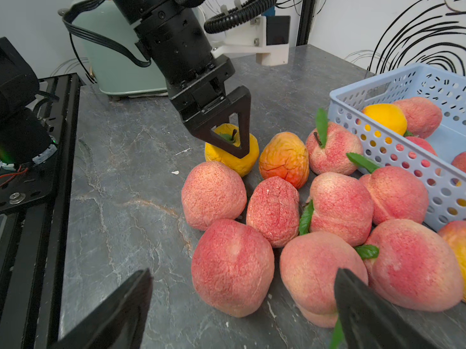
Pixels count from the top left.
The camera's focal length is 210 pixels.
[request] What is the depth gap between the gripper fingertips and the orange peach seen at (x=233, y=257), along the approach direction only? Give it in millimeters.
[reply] 53 mm
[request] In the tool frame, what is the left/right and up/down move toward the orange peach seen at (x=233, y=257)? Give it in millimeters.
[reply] left 8 mm, down 51 mm
